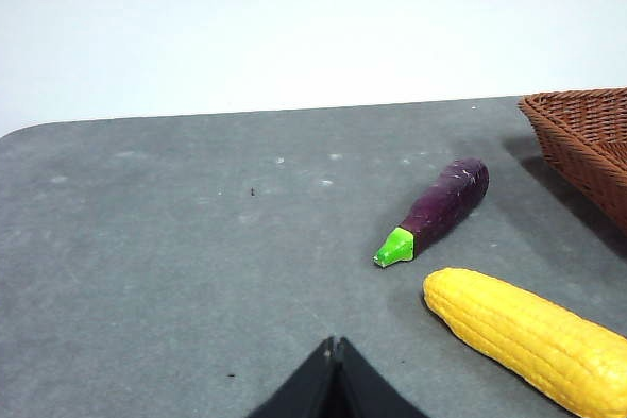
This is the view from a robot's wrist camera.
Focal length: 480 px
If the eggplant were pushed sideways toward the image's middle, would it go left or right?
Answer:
left
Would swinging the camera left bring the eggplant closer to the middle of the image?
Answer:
no
